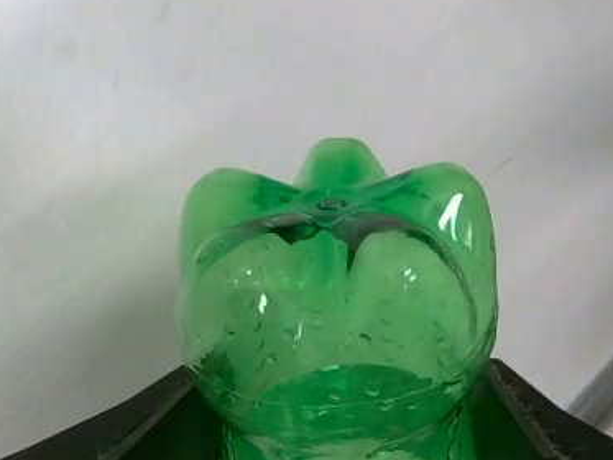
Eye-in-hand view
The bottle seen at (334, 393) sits 4.2 inches from the camera.
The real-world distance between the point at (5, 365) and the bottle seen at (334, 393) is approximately 6.9 inches.
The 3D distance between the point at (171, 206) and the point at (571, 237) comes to 9.3 inches.
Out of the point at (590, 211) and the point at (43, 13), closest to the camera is the point at (43, 13).
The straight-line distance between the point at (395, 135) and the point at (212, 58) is 3.6 inches.
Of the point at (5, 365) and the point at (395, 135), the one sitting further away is the point at (395, 135).
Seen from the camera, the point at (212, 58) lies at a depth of 10.6 inches.
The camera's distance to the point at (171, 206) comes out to 10.4 inches.
